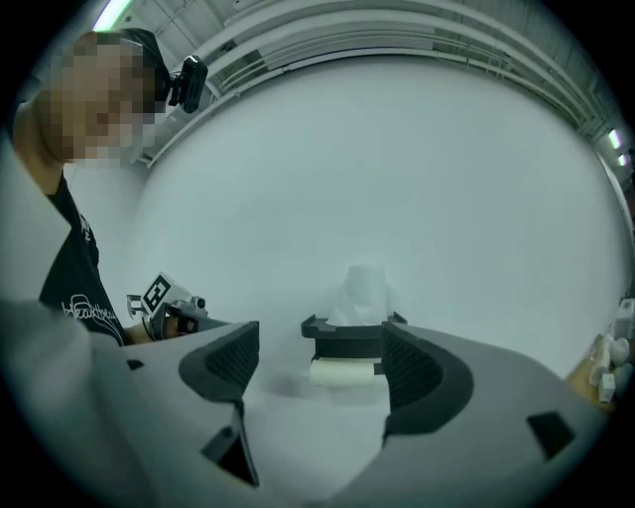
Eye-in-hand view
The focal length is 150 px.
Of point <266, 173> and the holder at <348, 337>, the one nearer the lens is the holder at <348, 337>.
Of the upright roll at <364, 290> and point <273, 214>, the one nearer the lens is the upright roll at <364, 290>.
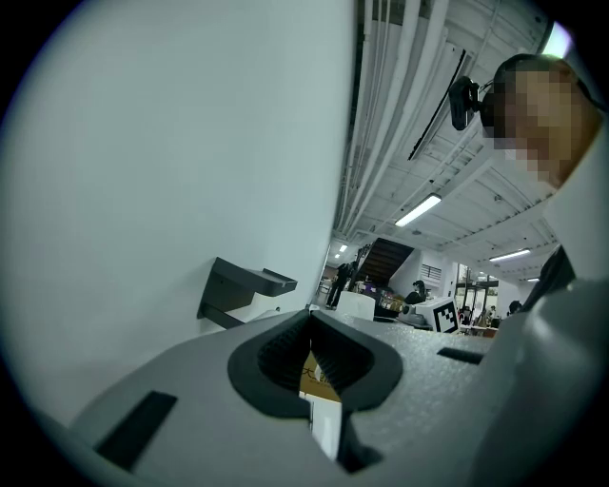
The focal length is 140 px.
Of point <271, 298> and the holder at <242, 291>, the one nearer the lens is the holder at <242, 291>.
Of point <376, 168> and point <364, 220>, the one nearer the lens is point <376, 168>.
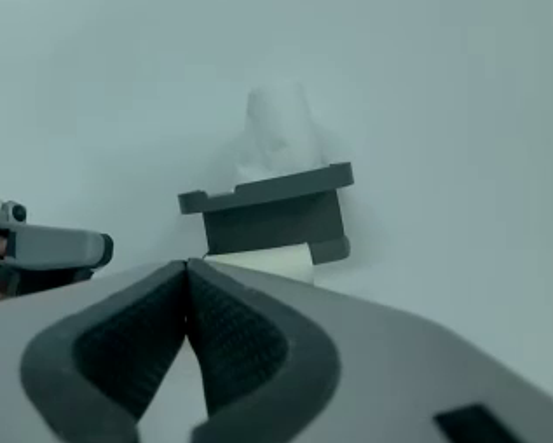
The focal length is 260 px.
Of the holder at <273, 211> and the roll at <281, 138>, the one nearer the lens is the roll.
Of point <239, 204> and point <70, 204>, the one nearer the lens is point <239, 204>.
